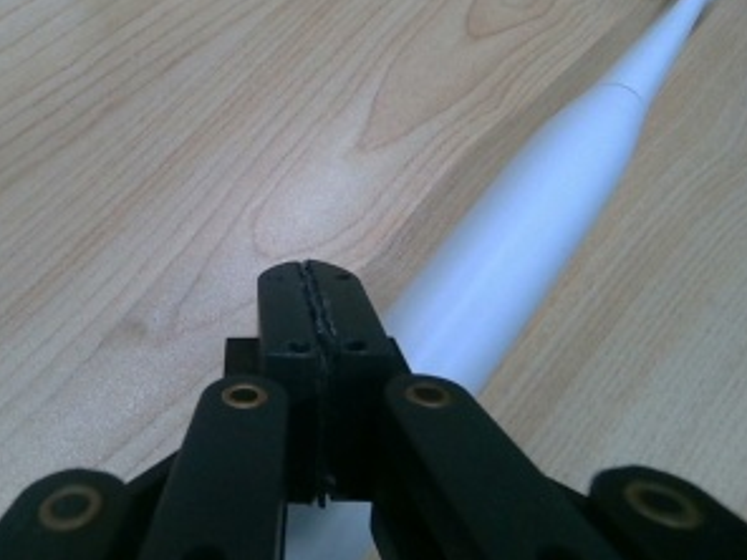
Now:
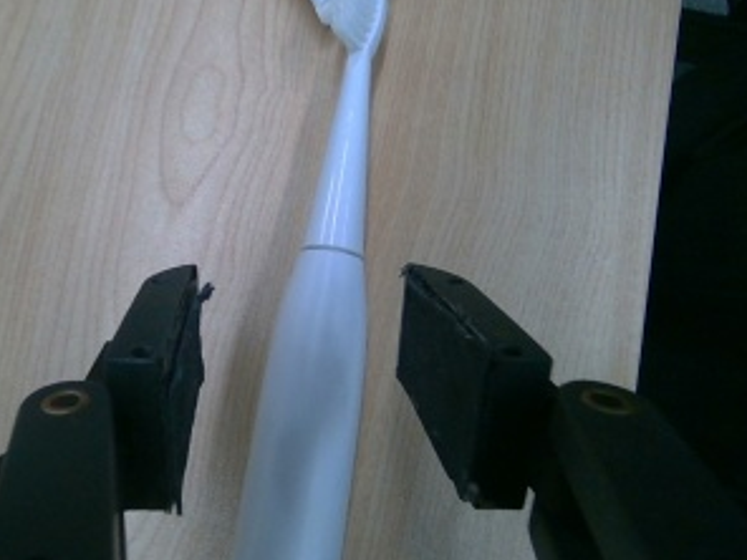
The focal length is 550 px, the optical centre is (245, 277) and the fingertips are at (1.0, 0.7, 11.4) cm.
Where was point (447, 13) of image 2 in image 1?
out of view
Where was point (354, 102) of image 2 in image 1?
[684, 16]
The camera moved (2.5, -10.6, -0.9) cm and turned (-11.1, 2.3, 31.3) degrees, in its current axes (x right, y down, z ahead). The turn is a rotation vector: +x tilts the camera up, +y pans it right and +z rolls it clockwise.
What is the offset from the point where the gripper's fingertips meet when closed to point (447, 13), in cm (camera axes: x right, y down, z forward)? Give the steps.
Same point in image 1: out of view, so can't triangulate
Estimated depth ≈ 16.3 cm
Right of the camera = (x − centre x) × depth / focal length = (447 − 245) × 16.3 / 550 = 6.0 cm
Down from the camera = (y − centre y) × depth / focal length = (13 − 277) × 16.3 / 550 = -7.8 cm
Offset = (right, down, depth) − fingertips = (6.0, -7.8, 16.3) − (1.0, 0.7, 11.4) = (5.0, -8.5, 4.9) cm
Between the fingers? no
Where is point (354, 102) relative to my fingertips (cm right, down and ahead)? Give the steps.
Same point in image 1: (684, 16)
Lens distortion: small
Without the rotation = (684, 16) rotated by (11.1, -2.3, -31.3) degrees = (464, -339)
Parallax in y = -339 − 102 = -441 px
Pixels from centre = -339 − 277 = -616 px
Depth = (focal length × move down − pixels from centre × move ahead) / parallax = (550 × (-10.6) − (-616) × (-0.9)) / (-441) = (-5830 − 554.4) / (-441) = -6384.4 / (-441) = 14.5 cm
Right of the camera = (x − centre x) × depth / focal length = (354 − 245) × 14.5 / 550 = 2.9 cm
Down from the camera = (y − centre y) × depth / focal length = (102 − 277) × 14.5 / 550 = -4.6 cm
Offset = (right, down, depth) − fingertips = (2.9, -4.6, 14.5) − (1.0, 0.7, 11.4) = (1.9, -5.3, 3.1) cm
Between the fingers? no
